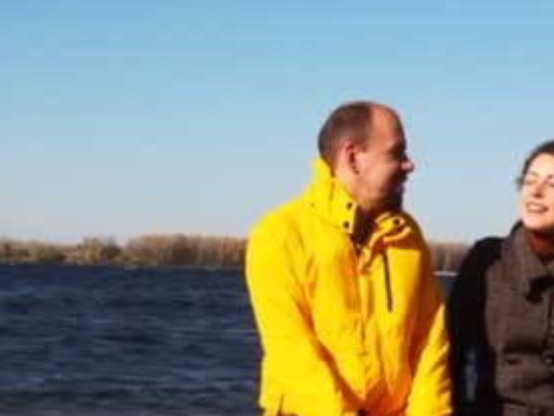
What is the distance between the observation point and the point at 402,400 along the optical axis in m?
4.67

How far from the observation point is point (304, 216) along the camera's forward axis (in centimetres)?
466

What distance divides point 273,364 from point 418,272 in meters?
0.66

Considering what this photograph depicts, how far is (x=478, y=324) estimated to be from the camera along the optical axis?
196 inches

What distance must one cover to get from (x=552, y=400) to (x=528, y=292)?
46 cm

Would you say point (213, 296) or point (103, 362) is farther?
point (213, 296)

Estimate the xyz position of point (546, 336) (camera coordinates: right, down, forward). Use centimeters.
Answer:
(108, 52, 482)

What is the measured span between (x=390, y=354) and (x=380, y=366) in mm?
60

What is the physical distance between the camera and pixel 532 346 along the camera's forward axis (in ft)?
15.9

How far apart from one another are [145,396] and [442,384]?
7840 mm

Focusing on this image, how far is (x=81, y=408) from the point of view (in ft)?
36.6

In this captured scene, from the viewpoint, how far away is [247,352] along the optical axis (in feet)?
59.3

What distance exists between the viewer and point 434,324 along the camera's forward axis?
15.5ft

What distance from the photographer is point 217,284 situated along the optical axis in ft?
172

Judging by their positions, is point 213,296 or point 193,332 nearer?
point 193,332

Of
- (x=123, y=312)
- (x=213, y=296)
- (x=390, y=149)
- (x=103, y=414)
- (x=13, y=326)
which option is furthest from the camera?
(x=213, y=296)

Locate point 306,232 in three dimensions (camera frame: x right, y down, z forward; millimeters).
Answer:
(111, 92, 4616)

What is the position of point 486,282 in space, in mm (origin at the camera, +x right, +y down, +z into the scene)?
(867, 307, 4971)

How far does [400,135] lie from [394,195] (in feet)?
0.76

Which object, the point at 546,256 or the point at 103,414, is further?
the point at 103,414

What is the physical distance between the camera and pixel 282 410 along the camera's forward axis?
475 centimetres

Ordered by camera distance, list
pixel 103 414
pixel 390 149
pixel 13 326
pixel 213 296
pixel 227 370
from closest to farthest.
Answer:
pixel 390 149, pixel 103 414, pixel 227 370, pixel 13 326, pixel 213 296

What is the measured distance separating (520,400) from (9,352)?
502 inches
